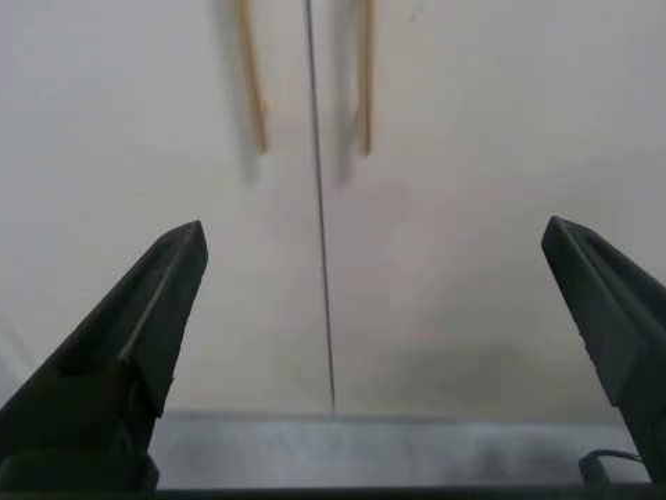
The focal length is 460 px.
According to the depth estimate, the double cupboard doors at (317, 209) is 40.9 centimeters from the camera.
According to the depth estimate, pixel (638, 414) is 8.6 centimeters from the camera.
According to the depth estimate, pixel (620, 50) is 30.5 centimeters from the camera.
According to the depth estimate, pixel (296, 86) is 33.1 centimeters from the camera.
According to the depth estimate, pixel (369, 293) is 48.7 centimeters from the camera.
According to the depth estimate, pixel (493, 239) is 42.8 centimeters from the camera.
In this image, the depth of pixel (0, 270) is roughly 47.0 centimeters.
